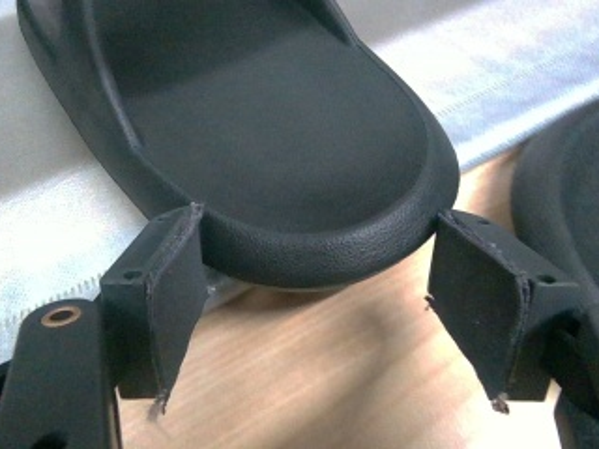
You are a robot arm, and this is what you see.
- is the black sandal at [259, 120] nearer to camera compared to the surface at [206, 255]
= No
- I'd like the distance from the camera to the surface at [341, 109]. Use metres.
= 0.14
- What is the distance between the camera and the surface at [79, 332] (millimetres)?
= 60
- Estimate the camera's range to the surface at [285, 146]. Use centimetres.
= 12
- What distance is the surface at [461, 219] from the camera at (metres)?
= 0.09
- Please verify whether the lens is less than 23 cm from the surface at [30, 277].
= Yes
